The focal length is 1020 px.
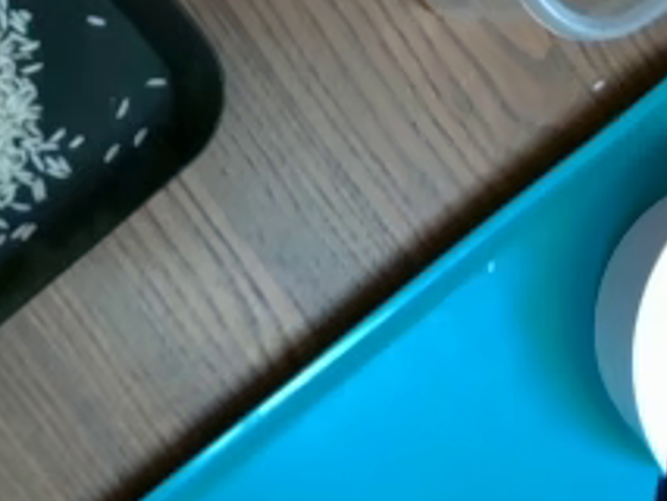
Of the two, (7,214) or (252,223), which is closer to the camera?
(7,214)

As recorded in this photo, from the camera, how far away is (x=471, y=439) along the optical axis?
358 mm

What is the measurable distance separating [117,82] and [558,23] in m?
0.14

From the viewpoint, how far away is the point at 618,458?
37.2cm

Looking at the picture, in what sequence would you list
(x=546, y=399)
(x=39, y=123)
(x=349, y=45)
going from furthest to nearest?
1. (x=546, y=399)
2. (x=349, y=45)
3. (x=39, y=123)

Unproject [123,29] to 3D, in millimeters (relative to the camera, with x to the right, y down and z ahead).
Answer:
(-65, -69, 308)

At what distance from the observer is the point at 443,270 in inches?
13.38

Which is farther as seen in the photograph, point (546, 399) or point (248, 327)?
point (546, 399)

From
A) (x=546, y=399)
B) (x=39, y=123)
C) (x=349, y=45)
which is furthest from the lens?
(x=546, y=399)

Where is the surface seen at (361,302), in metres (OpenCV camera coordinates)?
(0.008, 0.016, 0.345)

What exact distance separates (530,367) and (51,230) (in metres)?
0.17

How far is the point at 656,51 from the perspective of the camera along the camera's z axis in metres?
0.36

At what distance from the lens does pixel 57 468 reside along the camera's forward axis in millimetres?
328

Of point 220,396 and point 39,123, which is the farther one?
point 220,396

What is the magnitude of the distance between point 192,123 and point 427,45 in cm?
8.3

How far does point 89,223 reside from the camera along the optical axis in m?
0.31

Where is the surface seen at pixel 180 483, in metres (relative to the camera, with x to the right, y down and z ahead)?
(-0.049, 0.073, 0.328)

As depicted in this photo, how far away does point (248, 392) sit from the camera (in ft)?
1.12

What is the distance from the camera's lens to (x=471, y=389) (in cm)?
35.5

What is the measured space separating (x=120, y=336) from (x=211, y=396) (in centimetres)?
3.6

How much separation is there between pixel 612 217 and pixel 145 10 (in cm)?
17.0

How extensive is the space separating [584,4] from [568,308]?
129mm

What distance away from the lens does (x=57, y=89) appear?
0.30 metres
